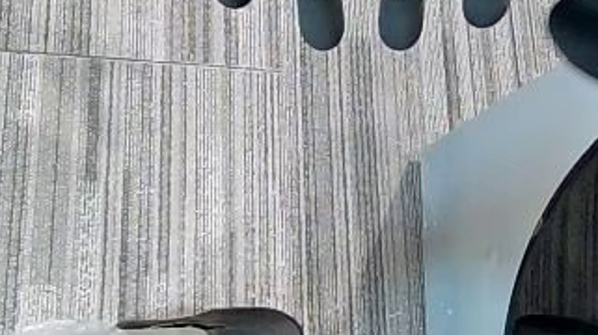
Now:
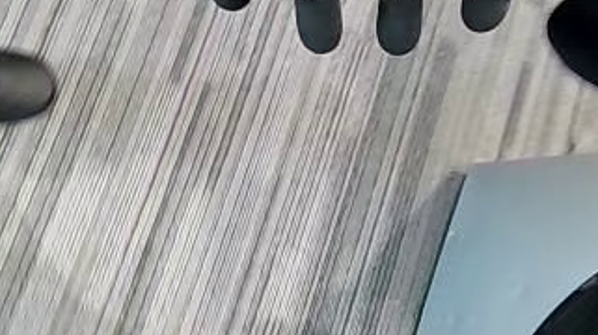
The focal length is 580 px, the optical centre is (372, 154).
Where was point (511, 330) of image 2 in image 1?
[497, 300]
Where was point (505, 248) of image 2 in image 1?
[471, 218]
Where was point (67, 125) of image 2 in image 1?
[1, 254]
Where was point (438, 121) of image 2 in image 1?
[374, 115]
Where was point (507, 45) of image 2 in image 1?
hidden
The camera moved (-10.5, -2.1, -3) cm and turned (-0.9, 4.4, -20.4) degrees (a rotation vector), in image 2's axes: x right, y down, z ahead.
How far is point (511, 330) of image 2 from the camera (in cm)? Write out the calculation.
Match in image 1: (497, 300)
Lens distortion: small
Without the rotation = (497, 300) rotated by (0.9, -4.4, 20.4) degrees = (396, 315)
Disparity in x = 396 - 511 = -115 px
Pixels from centre = 396 - 372 = 24 px
Depth = (focal length · move right - pixels from centre · move ahead) / disparity = (580 · (-10.5) - 24 · (-3)) / (-115) = (-6090 - (-72)) / (-115) = -6018 / (-115) = 52.3 cm
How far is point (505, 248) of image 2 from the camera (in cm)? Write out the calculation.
Match in image 1: (471, 218)
Lens distortion: small
Without the rotation = (471, 218) rotated by (0.9, -4.4, 20.4) degrees = (400, 231)
Disparity in x = 400 - 505 = -105 px
Pixels from centre = 400 - 372 = 28 px
Depth = (focal length · move right - pixels from centre · move ahead) / disparity = (580 · (-10.5) - 28 · (-3)) / (-105) = (-6090 - (-84)) / (-105) = -6006 / (-105) = 57.2 cm
